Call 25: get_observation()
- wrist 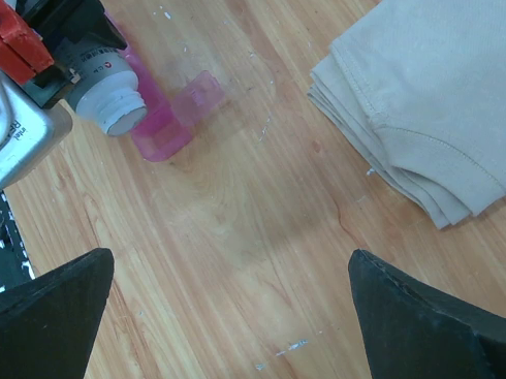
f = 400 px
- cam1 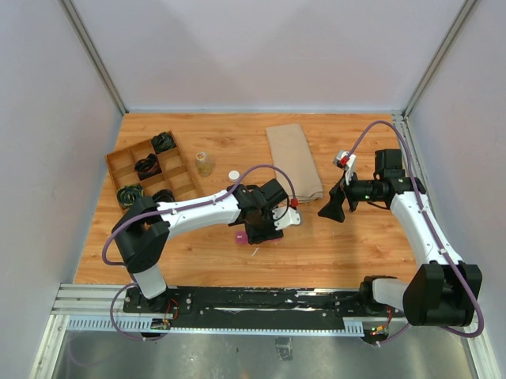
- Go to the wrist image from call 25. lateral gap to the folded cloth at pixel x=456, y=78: Right by 140 mm
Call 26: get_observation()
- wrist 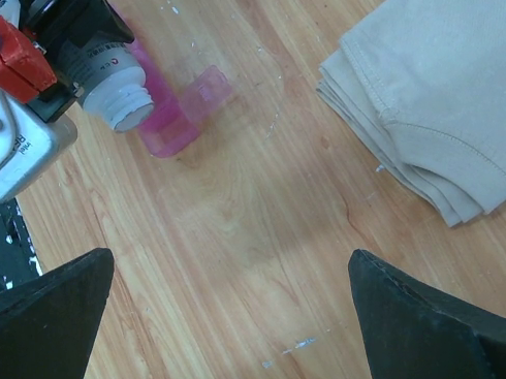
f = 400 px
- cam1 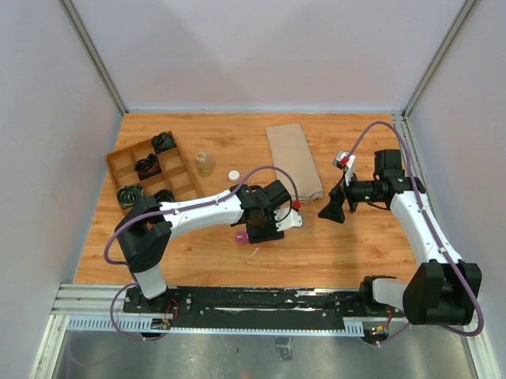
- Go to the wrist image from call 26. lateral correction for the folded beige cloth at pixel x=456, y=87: Right
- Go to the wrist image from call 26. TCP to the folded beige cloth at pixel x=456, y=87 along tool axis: 136 mm
